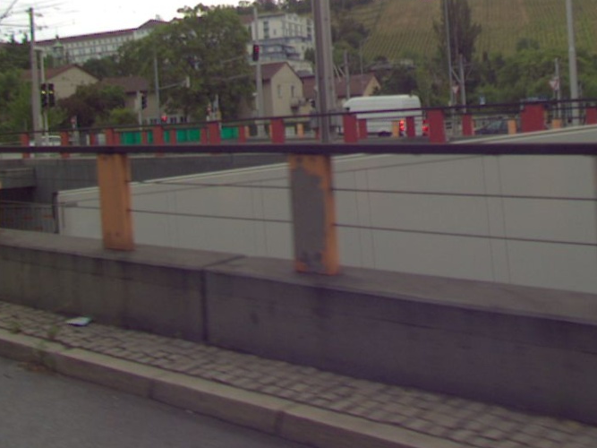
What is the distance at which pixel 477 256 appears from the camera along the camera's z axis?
6.30 metres

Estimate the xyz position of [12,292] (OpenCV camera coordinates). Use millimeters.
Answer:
(-2284, 518, 7460)

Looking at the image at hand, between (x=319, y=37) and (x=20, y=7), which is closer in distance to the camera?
(x=319, y=37)

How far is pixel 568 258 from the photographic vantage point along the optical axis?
5811 mm

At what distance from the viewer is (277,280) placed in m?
7.75

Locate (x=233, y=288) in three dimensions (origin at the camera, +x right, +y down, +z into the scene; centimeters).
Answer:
(-57, 54, 813)

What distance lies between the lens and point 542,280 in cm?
593

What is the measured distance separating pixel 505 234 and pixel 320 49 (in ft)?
59.2

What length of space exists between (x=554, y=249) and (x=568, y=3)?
2110 inches

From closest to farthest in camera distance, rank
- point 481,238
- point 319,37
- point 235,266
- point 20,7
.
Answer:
point 481,238 → point 235,266 → point 319,37 → point 20,7

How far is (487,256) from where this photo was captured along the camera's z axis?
20.5ft

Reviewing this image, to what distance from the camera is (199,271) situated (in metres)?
8.44

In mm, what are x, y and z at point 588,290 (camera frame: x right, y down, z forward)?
(1869, 417, 5710)

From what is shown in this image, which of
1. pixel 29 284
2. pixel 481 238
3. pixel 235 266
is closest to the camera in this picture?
pixel 481 238

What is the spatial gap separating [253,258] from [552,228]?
294 centimetres

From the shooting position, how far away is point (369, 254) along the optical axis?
704cm

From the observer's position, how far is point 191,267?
8.53m

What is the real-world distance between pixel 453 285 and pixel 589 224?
1.22 m

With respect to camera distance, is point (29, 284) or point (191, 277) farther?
point (191, 277)

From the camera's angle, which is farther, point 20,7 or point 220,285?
point 20,7

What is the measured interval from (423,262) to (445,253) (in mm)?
221

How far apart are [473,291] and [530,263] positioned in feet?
1.62

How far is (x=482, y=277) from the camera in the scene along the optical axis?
6294mm
